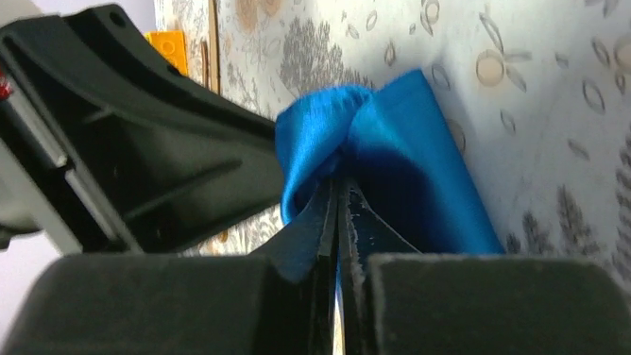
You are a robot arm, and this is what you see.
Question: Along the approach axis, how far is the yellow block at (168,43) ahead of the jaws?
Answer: 9.9 inches

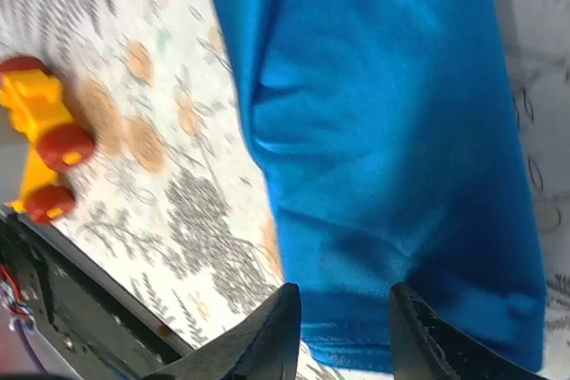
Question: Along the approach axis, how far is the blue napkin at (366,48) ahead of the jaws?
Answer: 1.6 inches

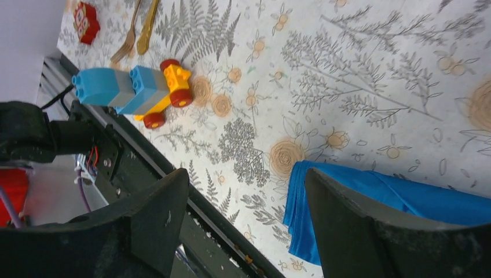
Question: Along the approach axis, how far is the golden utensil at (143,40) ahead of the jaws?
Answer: 11.2 inches

